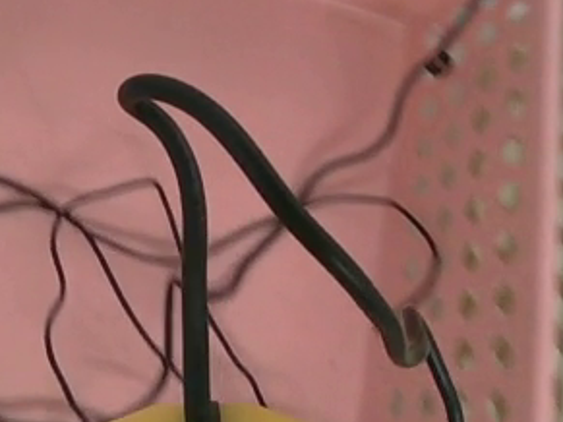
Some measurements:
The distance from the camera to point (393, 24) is 30.2 centimetres.
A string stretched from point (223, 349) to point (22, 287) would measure 6.9 centimetres.
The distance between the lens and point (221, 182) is 26.4 centimetres.
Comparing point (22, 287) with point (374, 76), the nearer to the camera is point (22, 287).
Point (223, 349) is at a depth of 25.2 centimetres.
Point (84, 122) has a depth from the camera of 25.2 centimetres.
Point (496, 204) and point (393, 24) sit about 10.3 centimetres from each other.
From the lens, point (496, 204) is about 23.1 centimetres away.
